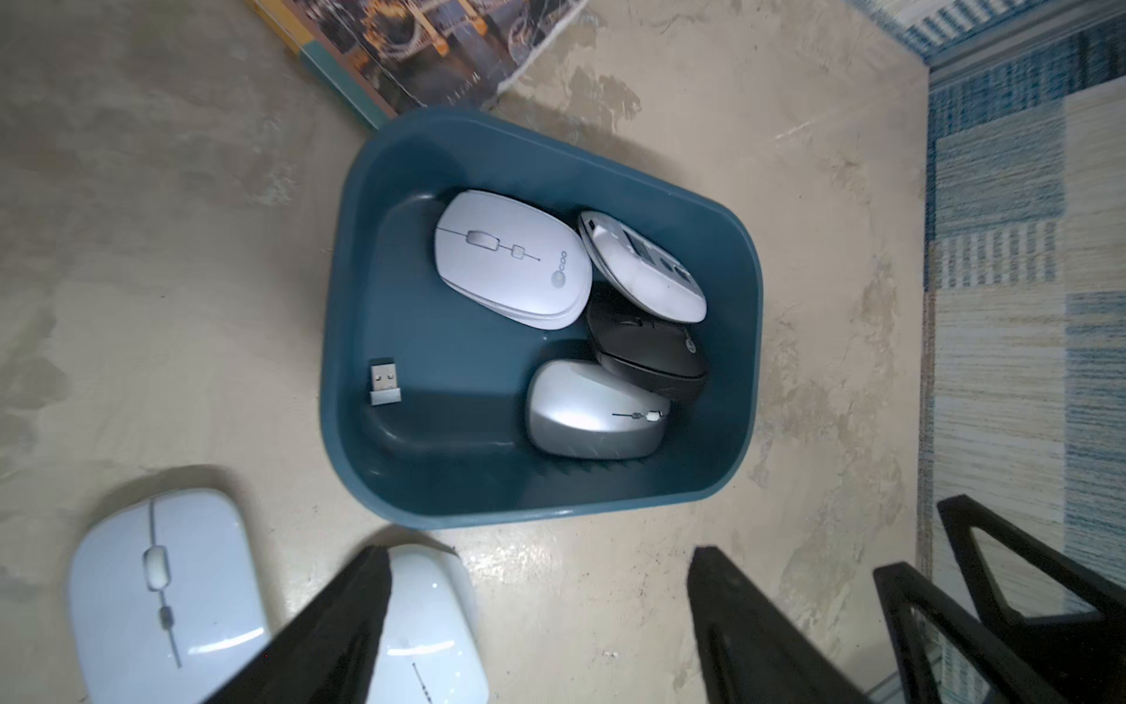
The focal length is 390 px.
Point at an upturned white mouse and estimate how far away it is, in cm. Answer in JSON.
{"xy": [643, 268], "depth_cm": 22.5}
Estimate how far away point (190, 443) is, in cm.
17.1
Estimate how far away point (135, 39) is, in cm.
16.3
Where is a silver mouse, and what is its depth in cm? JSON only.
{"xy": [594, 408], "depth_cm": 23.7}
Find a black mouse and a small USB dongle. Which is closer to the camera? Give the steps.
Black mouse: pixel (648, 359), depth: about 23.5 cm
Small USB dongle: pixel (385, 382), depth: about 20.5 cm
Depths: 20.5 < 23.5
Closer to the camera: small USB dongle
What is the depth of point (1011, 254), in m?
0.50
